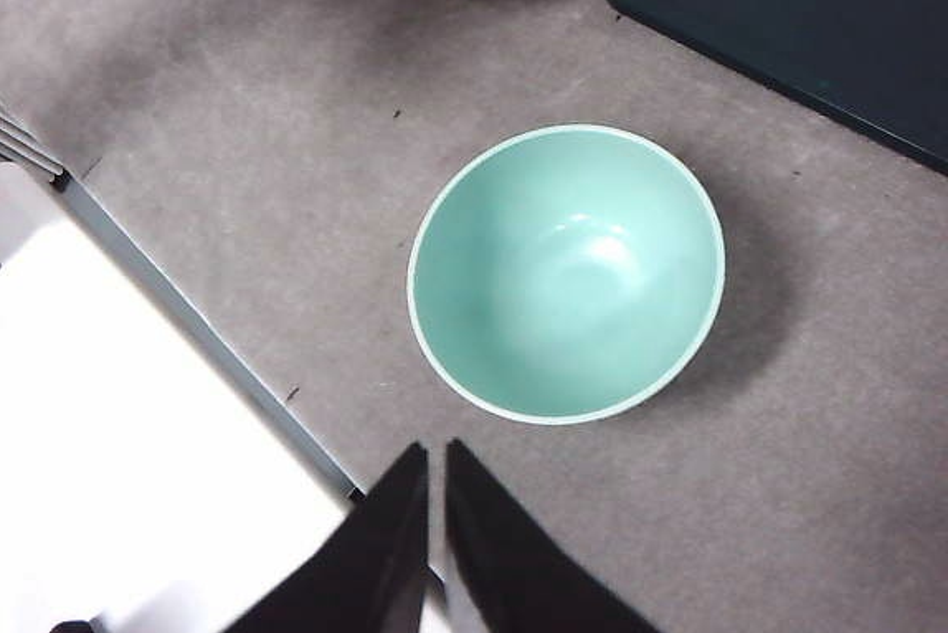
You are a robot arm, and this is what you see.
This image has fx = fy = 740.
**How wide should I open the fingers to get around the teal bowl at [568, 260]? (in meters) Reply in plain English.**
The real-world width of the teal bowl at [568, 260] is close to 0.122m.

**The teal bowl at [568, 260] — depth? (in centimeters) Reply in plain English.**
The camera sees the teal bowl at [568, 260] at a depth of 33.4cm.

